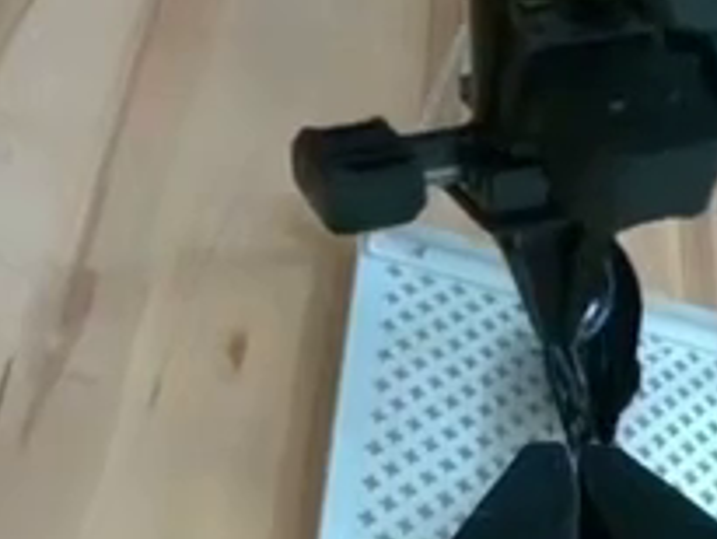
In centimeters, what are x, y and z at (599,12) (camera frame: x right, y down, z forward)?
(7.7, -8.1, 35.5)

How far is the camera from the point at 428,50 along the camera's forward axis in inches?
25.42

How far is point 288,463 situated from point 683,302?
0.786 ft

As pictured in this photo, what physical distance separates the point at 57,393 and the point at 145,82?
17.9cm

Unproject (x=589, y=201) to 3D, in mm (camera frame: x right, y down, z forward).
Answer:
(75, -22, 361)

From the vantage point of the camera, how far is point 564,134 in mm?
356

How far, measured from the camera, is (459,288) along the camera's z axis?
21.29 inches

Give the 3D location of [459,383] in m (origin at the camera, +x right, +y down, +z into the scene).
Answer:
(0.046, 0.051, 0.505)

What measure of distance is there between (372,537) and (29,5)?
1.006ft

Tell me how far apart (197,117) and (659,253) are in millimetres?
251

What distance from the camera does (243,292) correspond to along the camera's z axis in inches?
19.83

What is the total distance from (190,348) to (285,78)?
0.580 feet

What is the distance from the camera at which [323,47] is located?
0.618 metres

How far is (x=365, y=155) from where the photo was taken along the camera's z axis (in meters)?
0.375

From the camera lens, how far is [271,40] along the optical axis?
60.9 centimetres

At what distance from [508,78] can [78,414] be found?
20.7 centimetres

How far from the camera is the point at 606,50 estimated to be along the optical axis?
14.12 inches

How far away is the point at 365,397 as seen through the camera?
0.486 m
